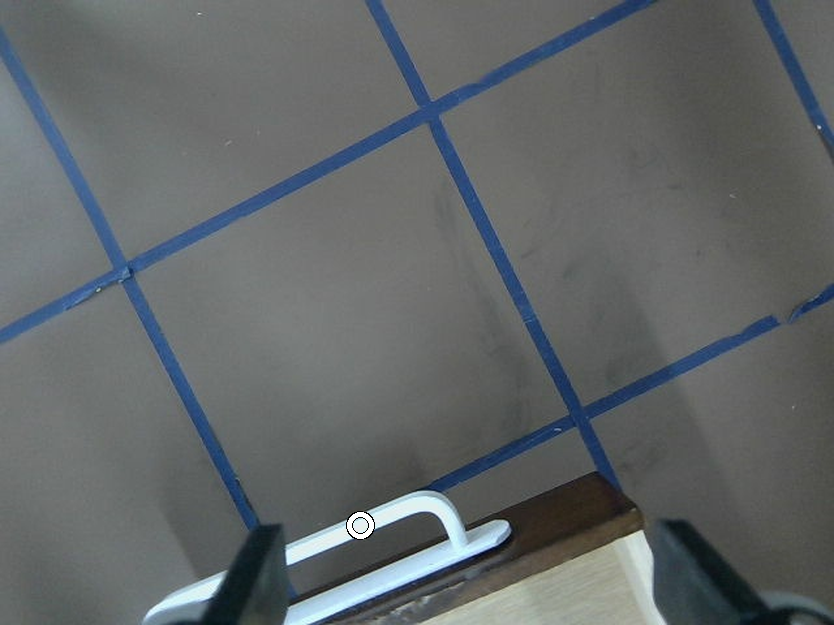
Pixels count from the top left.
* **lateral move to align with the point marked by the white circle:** Left: 4.2 centimetres
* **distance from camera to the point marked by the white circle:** 29.4 centimetres
